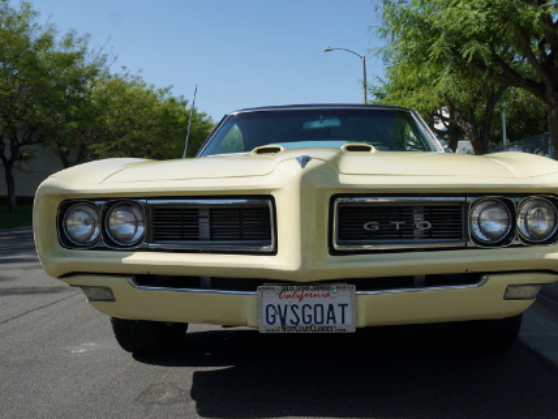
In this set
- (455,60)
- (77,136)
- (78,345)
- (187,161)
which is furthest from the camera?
(77,136)

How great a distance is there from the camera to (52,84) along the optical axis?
25363 mm

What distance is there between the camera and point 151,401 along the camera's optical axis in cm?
293

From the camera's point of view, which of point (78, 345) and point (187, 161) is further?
point (78, 345)

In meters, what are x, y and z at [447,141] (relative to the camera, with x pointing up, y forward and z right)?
(3.91, 34.06, 9.75)

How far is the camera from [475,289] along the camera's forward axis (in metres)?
2.60

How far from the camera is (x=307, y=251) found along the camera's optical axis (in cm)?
249

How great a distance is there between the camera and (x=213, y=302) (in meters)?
2.68

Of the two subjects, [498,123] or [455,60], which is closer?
[455,60]

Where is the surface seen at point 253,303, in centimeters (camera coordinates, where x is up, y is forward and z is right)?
(-41, 262, -11)

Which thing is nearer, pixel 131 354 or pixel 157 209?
pixel 157 209

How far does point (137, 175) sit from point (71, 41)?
27343mm

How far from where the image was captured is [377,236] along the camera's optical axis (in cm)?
264

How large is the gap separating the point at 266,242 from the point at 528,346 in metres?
2.04

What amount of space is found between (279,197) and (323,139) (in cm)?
171

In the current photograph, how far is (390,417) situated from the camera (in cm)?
262

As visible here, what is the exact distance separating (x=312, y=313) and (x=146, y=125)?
34652 mm

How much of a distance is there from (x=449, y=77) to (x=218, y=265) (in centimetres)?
1227

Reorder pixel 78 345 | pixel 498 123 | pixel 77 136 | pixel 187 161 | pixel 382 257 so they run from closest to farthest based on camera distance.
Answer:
pixel 382 257
pixel 187 161
pixel 78 345
pixel 77 136
pixel 498 123

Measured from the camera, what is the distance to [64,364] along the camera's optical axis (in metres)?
3.63

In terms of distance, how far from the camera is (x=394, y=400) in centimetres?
282

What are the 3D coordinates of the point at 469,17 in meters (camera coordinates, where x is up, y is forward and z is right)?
(4.03, 12.35, 4.01)

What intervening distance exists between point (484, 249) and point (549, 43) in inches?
531
